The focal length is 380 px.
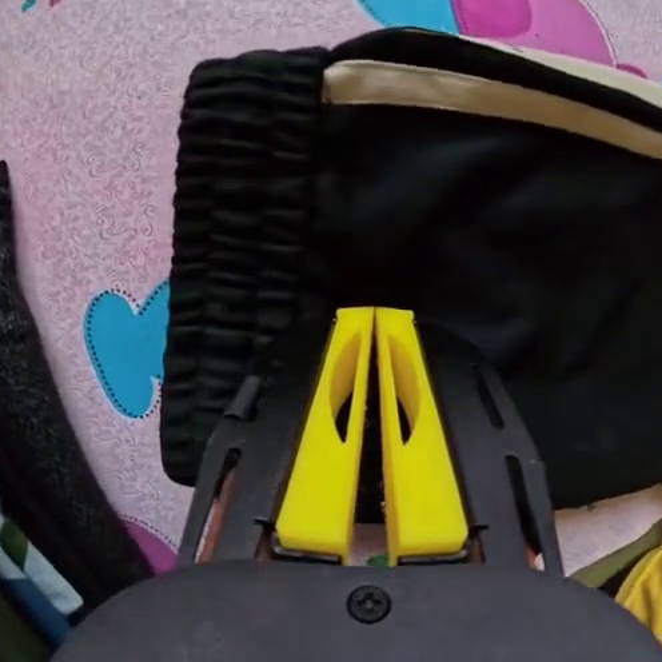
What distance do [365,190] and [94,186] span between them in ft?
0.542

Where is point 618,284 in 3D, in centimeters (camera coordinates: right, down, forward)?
(19.4, -3.0, 20.7)

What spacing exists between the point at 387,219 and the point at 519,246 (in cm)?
8.3

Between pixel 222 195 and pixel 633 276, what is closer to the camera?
pixel 222 195

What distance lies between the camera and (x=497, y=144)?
17.1cm

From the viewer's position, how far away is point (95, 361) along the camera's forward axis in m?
0.212

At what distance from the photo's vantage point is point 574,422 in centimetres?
21.6

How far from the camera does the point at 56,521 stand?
174 mm

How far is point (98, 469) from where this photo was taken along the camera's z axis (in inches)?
8.73

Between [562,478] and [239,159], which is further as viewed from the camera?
[562,478]

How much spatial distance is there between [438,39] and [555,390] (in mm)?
216

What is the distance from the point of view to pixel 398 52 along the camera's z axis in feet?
0.453

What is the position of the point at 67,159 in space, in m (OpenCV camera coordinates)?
(-0.169, -0.106, 0.191)

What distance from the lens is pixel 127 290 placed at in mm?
207

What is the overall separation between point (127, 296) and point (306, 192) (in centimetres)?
12.8

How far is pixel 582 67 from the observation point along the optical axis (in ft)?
0.518

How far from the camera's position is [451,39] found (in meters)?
0.133

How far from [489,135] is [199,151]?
14.3 cm

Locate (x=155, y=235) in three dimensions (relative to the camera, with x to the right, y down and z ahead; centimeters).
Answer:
(-10.3, -5.5, 20.4)

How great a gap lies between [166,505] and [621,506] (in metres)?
0.371
